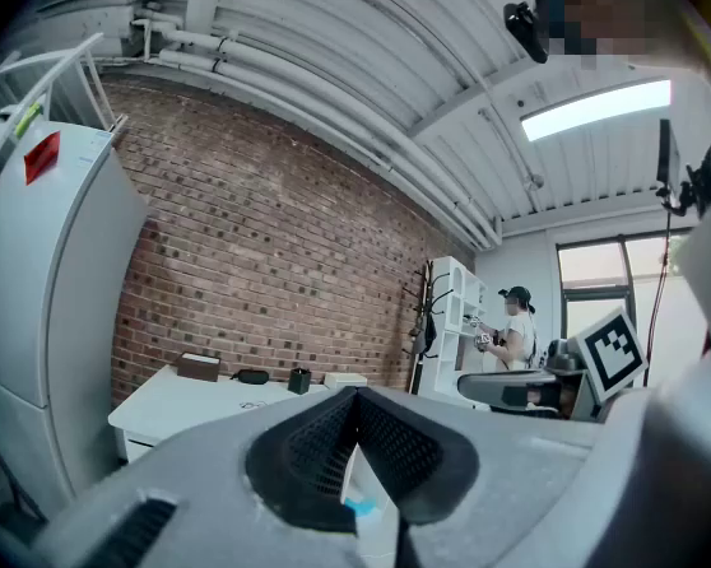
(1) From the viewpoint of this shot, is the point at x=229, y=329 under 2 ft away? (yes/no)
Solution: no
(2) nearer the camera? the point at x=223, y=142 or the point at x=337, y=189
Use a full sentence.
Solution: Measured from the camera, the closer of the point at x=223, y=142 and the point at x=337, y=189 is the point at x=223, y=142.
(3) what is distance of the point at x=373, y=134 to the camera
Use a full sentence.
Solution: From the lens, the point at x=373, y=134 is about 4.3 ft away.
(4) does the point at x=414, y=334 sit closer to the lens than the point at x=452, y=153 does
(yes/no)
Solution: yes
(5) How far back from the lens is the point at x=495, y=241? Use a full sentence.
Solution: Along the camera's viewing axis, the point at x=495, y=241 is 7.4 ft out.
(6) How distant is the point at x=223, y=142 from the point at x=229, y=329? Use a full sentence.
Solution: The actual distance between the point at x=229, y=329 and the point at x=223, y=142 is close to 3.8 ft.
